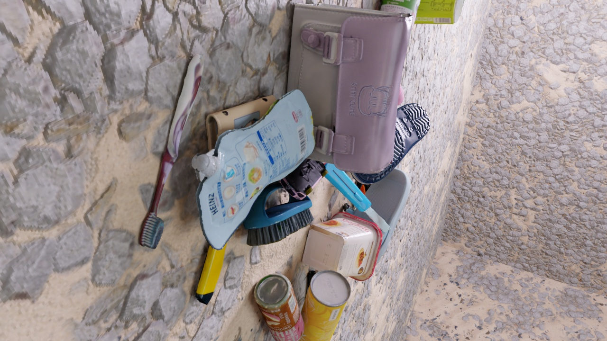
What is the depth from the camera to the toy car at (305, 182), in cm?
61.9
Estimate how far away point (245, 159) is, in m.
0.459
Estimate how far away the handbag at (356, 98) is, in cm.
56.4
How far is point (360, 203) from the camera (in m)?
0.793
